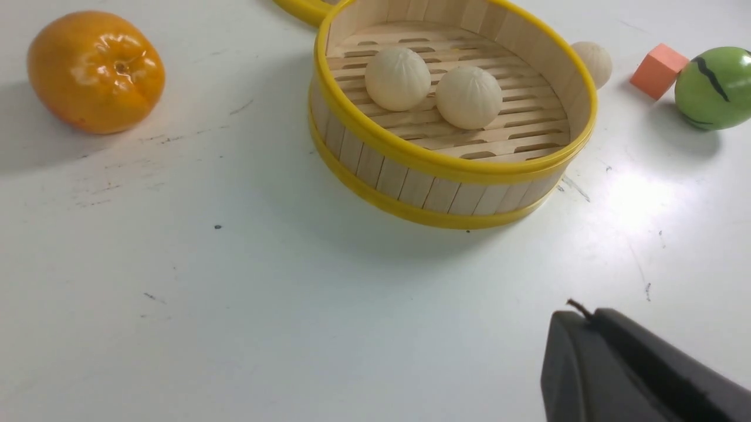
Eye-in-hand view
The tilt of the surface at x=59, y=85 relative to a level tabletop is 66 degrees.
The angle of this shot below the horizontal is 51 degrees.
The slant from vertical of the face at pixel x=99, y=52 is 46 degrees.
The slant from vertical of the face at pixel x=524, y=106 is 88 degrees.
